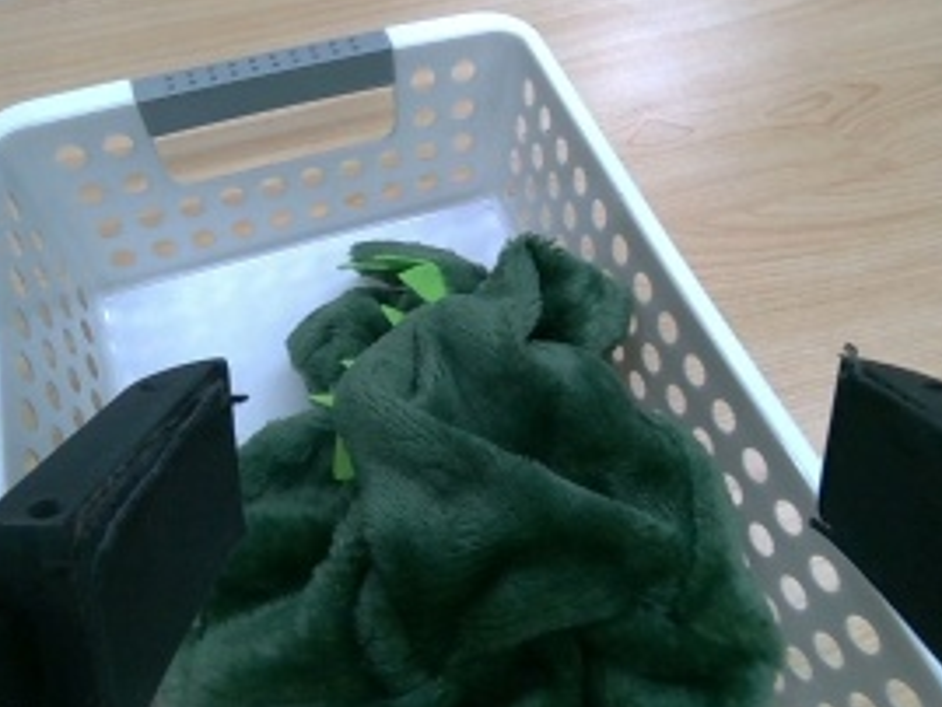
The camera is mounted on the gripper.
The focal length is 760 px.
Roughly where is the grey handle relative to the camera, in inches? Use x right, y down, z forward for the axes and give x, y, z.
(-2.3, -3.3, 9.1)

